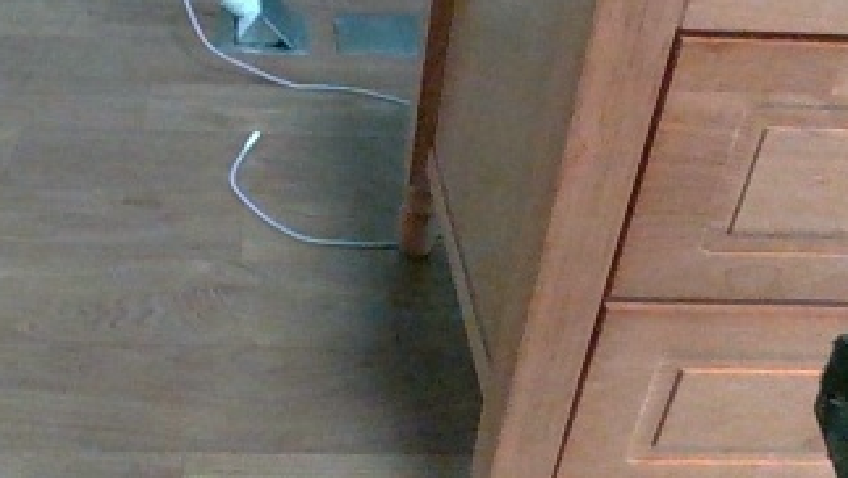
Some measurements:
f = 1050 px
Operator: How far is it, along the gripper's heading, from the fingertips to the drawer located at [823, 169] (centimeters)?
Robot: 33.8 centimeters ahead.
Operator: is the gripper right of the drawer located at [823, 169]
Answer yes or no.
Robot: No
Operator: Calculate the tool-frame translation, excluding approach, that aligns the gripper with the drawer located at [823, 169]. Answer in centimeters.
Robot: Move 24.6 centimeters to the right and 16.6 centimeters down.
